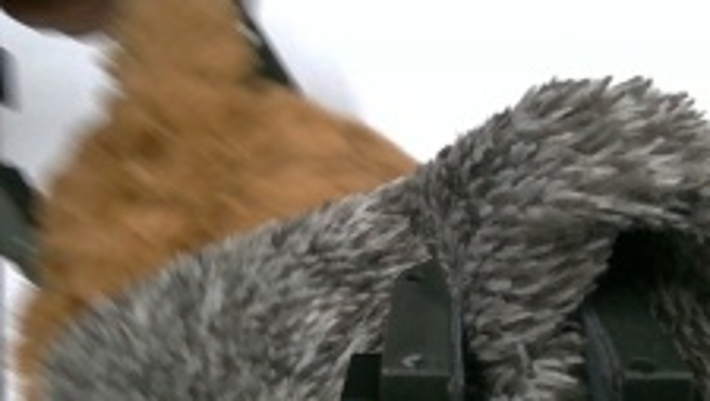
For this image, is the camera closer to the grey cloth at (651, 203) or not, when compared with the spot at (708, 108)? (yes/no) Yes
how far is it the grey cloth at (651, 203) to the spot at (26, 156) Around 34.2 centimeters
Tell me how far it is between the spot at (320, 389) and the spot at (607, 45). Around 31.8 centimeters
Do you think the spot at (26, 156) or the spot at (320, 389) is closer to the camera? The spot at (320, 389)
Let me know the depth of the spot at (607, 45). Around 35.9 centimeters
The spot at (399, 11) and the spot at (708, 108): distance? Around 17.6 centimeters
